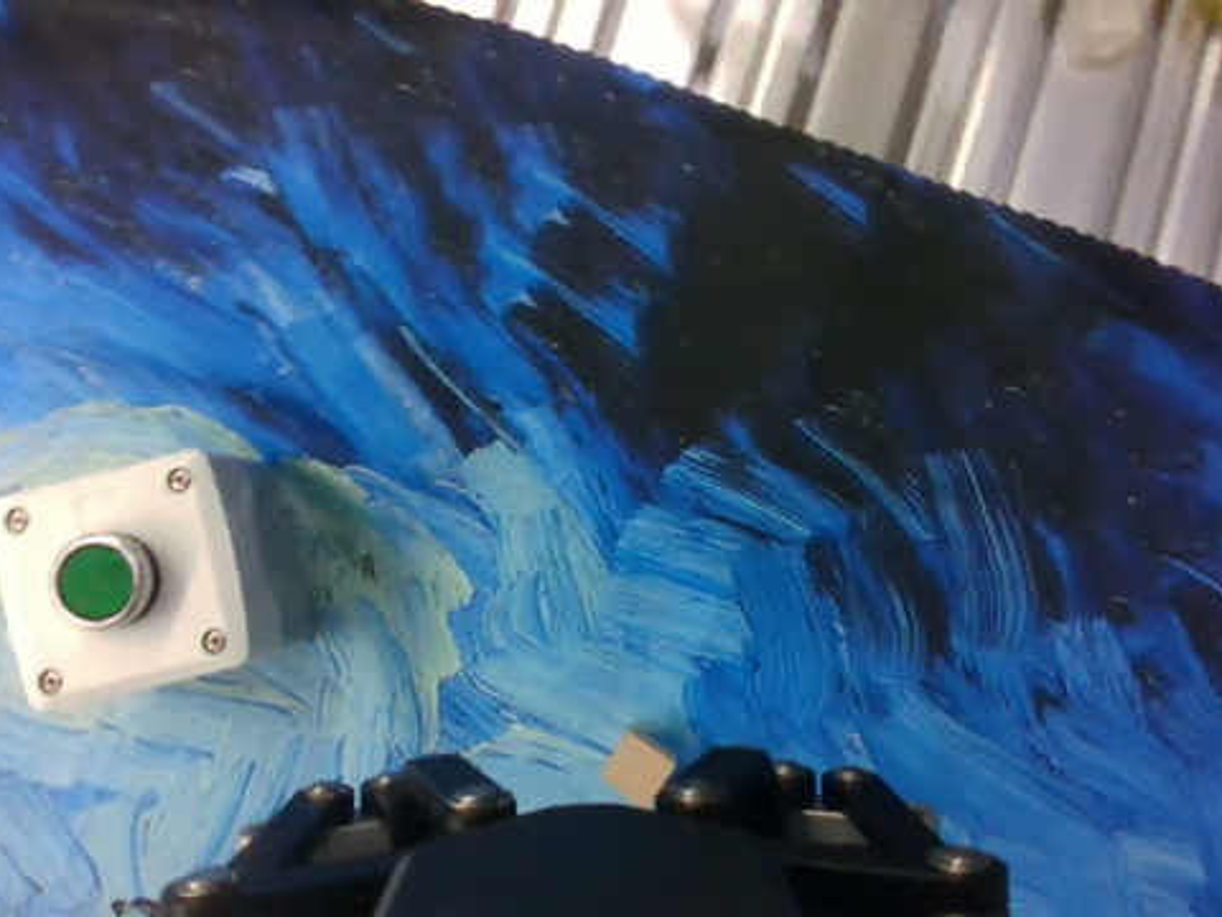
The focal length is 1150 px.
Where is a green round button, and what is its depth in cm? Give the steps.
Pixel: (98, 584)
Opposite edges: (61, 599), (129, 565)
Size in pixels = √((129 - 61)² + (599 - 565)²) = 76 px
Actual size ≈ 2.2 cm
Depth = focal length × actual size / size in pixels = 1150 × 2.2 / 76 = 33.3 cm
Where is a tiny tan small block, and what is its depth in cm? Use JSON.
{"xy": [640, 765], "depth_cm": 39.3}
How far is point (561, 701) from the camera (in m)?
0.409
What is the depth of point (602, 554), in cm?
41.3
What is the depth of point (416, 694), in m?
0.408
